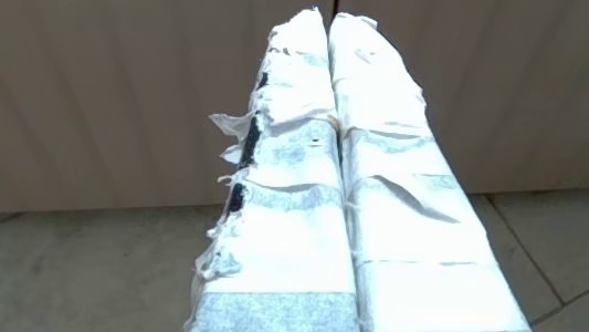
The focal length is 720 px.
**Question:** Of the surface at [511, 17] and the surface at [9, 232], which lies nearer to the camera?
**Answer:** The surface at [511, 17]

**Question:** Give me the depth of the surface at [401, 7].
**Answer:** 0.446 meters

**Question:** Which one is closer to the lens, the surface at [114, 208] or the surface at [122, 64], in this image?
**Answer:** The surface at [122, 64]

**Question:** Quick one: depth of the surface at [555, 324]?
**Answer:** 0.733 meters

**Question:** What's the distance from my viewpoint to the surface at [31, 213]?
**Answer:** 0.765 meters

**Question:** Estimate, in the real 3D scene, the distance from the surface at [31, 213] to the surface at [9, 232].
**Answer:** 0.030 meters

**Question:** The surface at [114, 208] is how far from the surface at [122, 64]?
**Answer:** 0.263 meters

